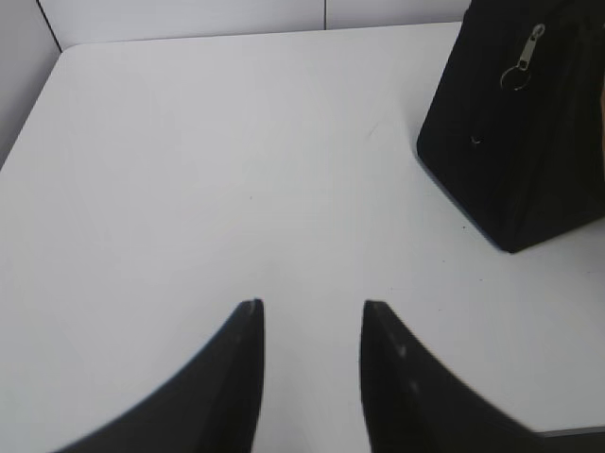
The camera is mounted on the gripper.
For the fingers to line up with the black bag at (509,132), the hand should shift 6 in to the right.
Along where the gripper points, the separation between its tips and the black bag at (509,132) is 11 in.
